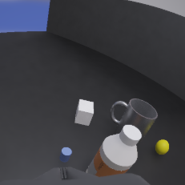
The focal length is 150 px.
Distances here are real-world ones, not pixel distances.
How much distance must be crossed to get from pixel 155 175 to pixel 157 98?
0.443m

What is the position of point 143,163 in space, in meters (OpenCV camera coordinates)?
(0.131, 0.164, 0.322)

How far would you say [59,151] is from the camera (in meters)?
0.285

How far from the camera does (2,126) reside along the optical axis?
0.933ft

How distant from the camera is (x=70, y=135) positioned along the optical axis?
33.3 centimetres

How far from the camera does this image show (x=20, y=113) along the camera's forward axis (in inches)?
13.45

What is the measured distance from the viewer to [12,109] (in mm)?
344

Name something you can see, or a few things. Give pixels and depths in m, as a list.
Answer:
- ball (162, 147): 0.345 m
- mug (134, 116): 0.325 m
- block (84, 112): 0.361 m
- cap (65, 155): 0.255 m
- bottle (116, 153): 0.199 m

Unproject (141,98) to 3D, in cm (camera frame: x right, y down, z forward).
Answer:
(21.3, 2.2, 62.5)

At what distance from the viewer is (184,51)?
73.7 cm

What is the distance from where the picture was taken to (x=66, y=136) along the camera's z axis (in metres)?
0.328

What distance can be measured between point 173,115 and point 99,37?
2.561ft

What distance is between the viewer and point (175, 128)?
1.641ft
